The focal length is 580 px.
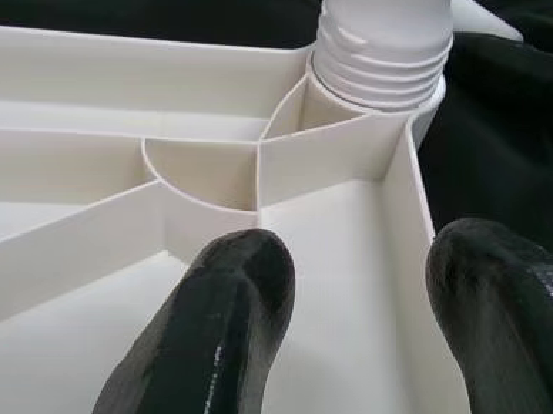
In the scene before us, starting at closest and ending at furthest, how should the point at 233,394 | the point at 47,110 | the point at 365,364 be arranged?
the point at 233,394 < the point at 365,364 < the point at 47,110

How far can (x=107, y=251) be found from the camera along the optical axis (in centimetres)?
16.3

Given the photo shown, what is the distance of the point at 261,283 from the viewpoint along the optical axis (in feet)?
0.262

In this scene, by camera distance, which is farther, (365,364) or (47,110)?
(47,110)

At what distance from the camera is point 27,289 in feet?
0.504

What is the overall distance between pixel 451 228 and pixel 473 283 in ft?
0.058

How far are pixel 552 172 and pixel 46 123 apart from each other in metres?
0.186

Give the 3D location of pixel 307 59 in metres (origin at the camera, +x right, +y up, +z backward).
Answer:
(0.011, 0.051, -0.201)

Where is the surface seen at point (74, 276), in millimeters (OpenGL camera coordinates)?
(-55, -19, -161)

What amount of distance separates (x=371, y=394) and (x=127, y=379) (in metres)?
0.093

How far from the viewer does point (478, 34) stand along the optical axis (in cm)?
24.8

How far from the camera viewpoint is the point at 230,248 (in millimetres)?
84

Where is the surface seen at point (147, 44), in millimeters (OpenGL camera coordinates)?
(-40, 50, -182)

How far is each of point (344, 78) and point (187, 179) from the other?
62 mm

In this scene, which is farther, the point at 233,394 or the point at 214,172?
the point at 214,172

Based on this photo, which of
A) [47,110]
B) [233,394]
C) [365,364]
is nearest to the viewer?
[233,394]

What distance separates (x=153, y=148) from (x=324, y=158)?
0.054 m

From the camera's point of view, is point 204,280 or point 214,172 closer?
point 204,280

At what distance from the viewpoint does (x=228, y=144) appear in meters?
0.169

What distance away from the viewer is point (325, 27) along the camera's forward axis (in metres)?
0.193

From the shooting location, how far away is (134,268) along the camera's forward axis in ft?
0.545

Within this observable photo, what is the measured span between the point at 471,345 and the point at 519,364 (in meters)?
0.015

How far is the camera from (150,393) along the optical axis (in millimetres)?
60
